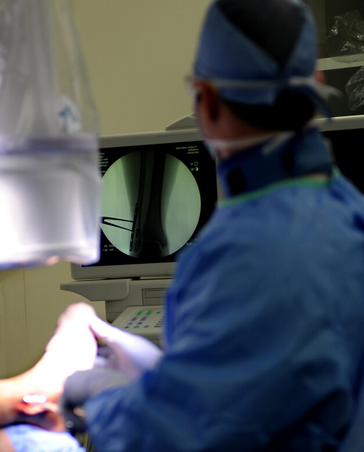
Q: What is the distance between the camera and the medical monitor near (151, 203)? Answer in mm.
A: 2157 millimeters
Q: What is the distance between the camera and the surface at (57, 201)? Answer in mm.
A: 1373 millimeters
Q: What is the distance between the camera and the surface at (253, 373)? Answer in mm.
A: 1263 millimeters
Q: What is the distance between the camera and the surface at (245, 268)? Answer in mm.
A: 1285 millimeters
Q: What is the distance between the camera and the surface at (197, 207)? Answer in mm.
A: 2137 millimeters
